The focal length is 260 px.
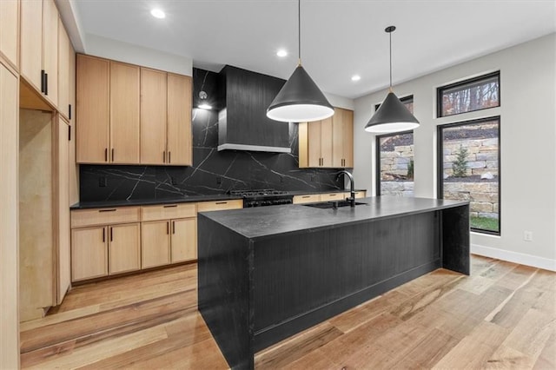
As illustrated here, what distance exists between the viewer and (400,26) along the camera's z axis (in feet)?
9.92

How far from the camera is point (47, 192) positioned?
88.2 inches

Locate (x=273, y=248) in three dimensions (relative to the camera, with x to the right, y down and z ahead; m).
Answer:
(-0.03, 0.47, 1.87)

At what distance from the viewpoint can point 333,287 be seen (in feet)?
7.27

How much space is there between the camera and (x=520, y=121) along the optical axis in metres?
3.45

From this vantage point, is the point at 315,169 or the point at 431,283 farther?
the point at 315,169

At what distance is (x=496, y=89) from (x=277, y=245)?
4138mm

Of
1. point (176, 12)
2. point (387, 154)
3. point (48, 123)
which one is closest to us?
point (48, 123)

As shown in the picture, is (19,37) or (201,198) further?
(201,198)

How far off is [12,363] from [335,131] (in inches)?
211

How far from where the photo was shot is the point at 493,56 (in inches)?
144

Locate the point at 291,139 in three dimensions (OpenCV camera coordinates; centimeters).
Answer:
(28, -94, 527)

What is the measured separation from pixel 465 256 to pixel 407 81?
3.21m

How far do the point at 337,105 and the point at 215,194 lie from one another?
10.9ft

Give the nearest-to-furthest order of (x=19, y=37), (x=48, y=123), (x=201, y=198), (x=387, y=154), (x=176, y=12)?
1. (x=19, y=37)
2. (x=48, y=123)
3. (x=176, y=12)
4. (x=201, y=198)
5. (x=387, y=154)

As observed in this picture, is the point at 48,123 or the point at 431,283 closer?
the point at 48,123

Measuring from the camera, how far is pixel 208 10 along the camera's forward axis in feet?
8.89

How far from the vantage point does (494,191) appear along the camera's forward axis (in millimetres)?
3836

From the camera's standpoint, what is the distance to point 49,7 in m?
2.02

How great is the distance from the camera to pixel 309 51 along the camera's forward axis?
3656 mm

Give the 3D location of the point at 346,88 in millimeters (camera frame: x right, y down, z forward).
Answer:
(1379, -1959, 5184)

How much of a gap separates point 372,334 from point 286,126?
11.1ft

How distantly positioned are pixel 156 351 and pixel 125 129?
2.65m
